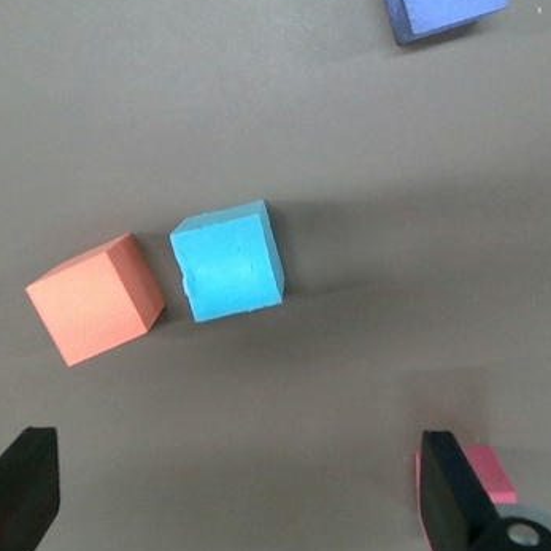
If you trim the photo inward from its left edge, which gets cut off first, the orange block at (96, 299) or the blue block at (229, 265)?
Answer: The orange block.
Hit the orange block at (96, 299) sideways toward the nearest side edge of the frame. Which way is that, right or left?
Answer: Left.
